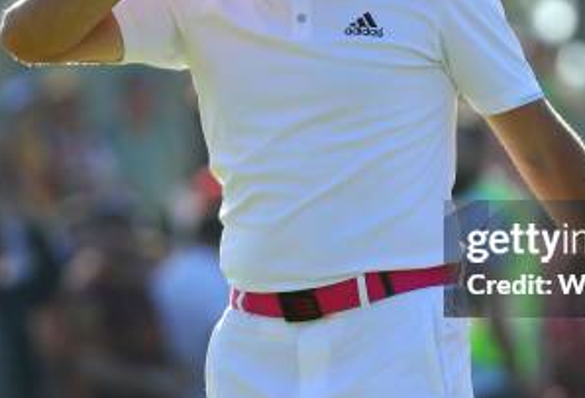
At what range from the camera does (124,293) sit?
569 inches

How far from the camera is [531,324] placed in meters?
13.8

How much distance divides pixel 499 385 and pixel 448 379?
278 inches

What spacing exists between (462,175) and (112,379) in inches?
90.8

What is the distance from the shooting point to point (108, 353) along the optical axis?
47.1ft

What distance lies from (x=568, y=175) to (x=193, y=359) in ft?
25.6

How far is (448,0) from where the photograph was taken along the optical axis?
672 centimetres

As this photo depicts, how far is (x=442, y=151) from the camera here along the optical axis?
6.81 metres

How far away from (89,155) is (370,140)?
434 inches

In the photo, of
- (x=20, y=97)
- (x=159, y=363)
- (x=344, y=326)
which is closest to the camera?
(x=344, y=326)

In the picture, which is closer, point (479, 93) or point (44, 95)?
point (479, 93)

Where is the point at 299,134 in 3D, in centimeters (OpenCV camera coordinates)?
(2, -16, 667)

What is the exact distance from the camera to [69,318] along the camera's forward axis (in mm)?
14405

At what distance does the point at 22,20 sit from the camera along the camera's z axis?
664 centimetres

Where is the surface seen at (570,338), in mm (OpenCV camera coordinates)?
(1508, 757, 14458)

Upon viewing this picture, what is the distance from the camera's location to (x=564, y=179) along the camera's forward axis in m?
6.76

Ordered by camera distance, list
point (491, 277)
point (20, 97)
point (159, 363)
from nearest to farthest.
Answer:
point (491, 277) < point (159, 363) < point (20, 97)

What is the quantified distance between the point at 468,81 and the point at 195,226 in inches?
316

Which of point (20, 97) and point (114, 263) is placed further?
point (20, 97)

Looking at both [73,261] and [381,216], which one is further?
[73,261]

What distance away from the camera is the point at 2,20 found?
6.74 metres

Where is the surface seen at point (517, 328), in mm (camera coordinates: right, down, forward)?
(1159, 668, 13742)

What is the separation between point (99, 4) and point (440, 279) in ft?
3.63
